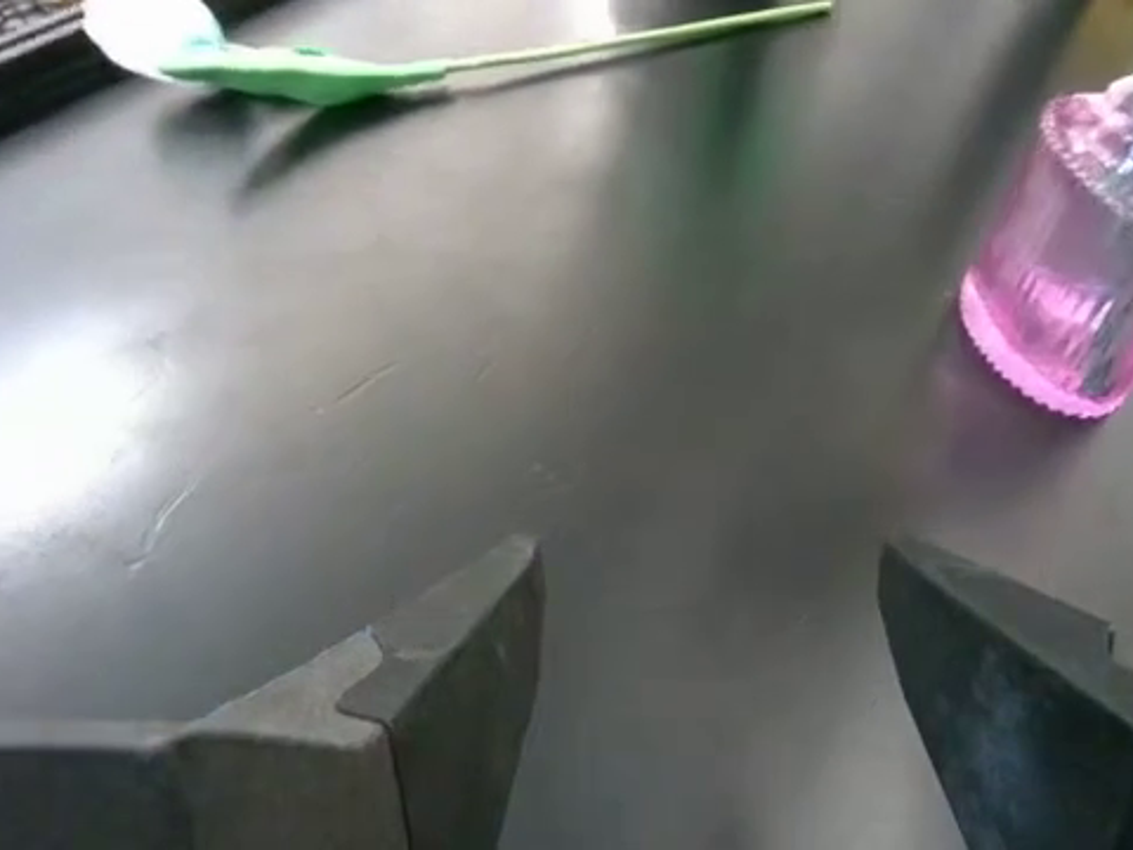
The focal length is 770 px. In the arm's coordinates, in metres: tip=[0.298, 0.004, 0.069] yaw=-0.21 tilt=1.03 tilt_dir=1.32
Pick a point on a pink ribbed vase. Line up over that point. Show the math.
Pink ribbed vase: at (1120, 237)
Spot straight below the gripper: (669, 737)
Error right in the image ≈ 0.106 m
Error up in the image ≈ 0.099 m
Image right, in the arm's axes = (cos(yaw), sin(yaw)) = (cos(-0.21), sin(-0.21)) = (0.978, -0.208)
Image up, in the arm's axes = (-sin(yaw), cos(yaw)) = (0.208, 0.978)
Move = error right × image right + error up × image up = 0.106 × (0.978, -0.208) + 0.099 × (0.208, 0.978) = (0.124, 0.075) m
Goal = tip + move = (0.298, 0.004) + (0.124, 0.075) = (0.422, 0.079) m
Distance to move = √(0.124² + 0.075²) = 0.145 m
Lined up before the move (within 0.02 m)? 0.145 ≥ 0.02, so no
